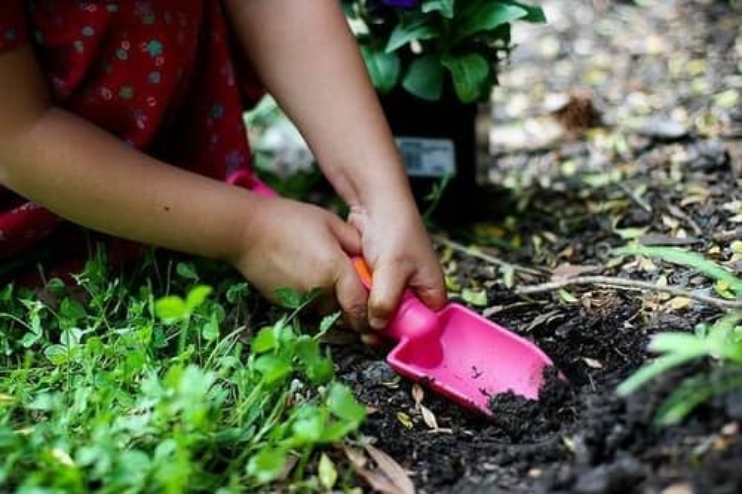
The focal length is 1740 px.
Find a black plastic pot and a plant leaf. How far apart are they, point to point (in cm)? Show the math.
Black plastic pot: at (438, 149), depth ≈ 131.6 cm
Plant leaf: at (653, 371), depth ≈ 92.1 cm
Difference in the image plane ≈ 17.1 cm
Depth difference = 131.6 − 92.1 = 39.5 cm
Distance = √(difference in the image plane² + depth difference²) = √(17.1² + 39.5²) = 43.0 cm
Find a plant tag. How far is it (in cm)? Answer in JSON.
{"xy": [428, 156], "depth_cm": 131.9}
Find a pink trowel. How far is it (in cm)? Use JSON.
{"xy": [450, 343], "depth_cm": 111.0}
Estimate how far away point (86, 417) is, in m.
1.01
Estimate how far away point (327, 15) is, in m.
1.18
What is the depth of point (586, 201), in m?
1.33
